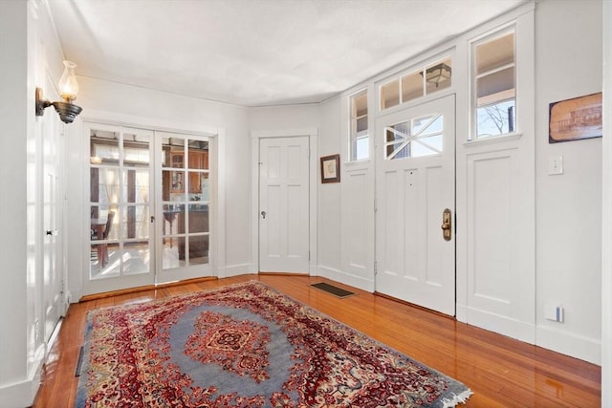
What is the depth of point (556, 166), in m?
2.184
